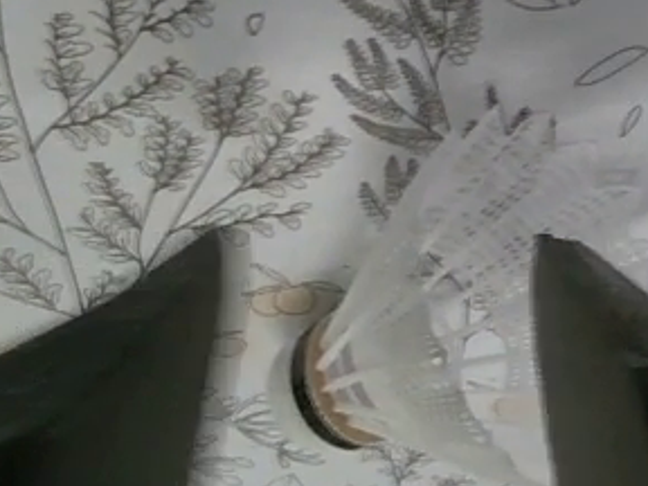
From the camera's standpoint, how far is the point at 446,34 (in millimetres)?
150

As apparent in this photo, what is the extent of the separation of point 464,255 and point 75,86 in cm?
7.9

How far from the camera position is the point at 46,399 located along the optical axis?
0.086m

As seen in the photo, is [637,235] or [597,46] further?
[637,235]

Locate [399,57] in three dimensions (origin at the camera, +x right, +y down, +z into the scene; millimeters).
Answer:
(12, -30, 153)

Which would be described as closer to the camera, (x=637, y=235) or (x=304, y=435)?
(x=637, y=235)

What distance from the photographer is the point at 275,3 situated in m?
0.145

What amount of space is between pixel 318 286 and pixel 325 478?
0.077 m

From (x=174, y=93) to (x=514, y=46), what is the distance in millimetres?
56

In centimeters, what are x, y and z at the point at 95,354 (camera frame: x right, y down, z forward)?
(-2.2, 1.0, 9.7)

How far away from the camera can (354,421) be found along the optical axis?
0.196 metres

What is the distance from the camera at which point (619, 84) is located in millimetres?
157

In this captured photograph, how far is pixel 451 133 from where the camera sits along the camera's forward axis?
166 mm

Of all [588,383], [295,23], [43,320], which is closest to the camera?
[588,383]

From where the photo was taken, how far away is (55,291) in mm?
195

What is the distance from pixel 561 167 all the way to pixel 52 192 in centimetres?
9.1

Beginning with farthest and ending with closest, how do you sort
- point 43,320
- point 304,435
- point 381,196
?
point 304,435 > point 43,320 > point 381,196

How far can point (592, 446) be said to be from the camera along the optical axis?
10.9 centimetres

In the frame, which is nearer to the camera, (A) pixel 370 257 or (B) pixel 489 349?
(A) pixel 370 257

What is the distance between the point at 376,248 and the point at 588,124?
1.78 inches

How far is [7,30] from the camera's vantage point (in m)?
0.149

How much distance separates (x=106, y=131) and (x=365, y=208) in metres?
0.048

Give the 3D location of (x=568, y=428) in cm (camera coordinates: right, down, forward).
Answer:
(3.1, 2.3, 12.3)
